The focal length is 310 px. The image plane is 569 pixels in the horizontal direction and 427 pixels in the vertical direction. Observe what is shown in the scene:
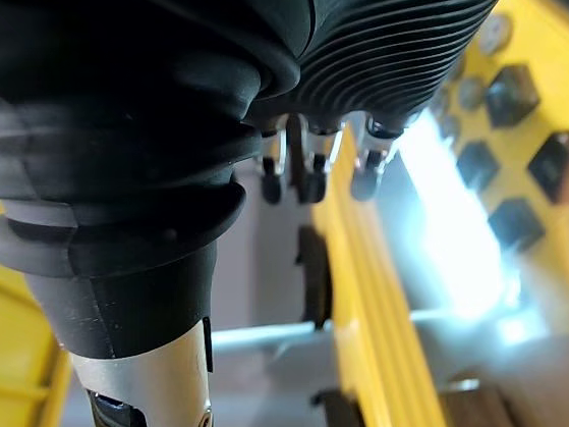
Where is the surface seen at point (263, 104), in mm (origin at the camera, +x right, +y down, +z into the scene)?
(-8, -40, 116)

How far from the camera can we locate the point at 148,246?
6.2 centimetres

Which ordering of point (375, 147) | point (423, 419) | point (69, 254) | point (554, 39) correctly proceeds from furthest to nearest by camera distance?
point (554, 39)
point (423, 419)
point (375, 147)
point (69, 254)

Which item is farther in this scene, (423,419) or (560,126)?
(560,126)

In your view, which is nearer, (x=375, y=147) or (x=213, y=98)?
(x=213, y=98)

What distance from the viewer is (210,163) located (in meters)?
0.06

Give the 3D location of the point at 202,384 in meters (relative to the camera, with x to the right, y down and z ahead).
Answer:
(-0.026, 0.054, 0.094)

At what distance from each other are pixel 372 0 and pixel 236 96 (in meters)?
0.04

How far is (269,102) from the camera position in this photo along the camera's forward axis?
0.378 feet

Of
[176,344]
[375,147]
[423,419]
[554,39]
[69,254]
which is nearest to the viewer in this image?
[69,254]

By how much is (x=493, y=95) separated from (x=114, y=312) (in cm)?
89.5

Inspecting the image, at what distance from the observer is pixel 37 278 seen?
63 mm

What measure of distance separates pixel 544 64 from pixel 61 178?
0.82m

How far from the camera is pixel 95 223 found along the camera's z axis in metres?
0.06

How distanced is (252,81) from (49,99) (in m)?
0.04

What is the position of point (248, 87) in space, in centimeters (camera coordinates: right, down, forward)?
(-0.8, -2.8, 7.1)

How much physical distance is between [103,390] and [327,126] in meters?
0.13

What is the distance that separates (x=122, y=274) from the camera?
6.4 cm

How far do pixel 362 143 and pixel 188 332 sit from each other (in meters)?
0.12

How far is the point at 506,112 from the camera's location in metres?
0.70

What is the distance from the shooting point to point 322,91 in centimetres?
11.3

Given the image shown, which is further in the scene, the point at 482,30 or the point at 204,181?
the point at 482,30

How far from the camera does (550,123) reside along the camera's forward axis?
606 millimetres
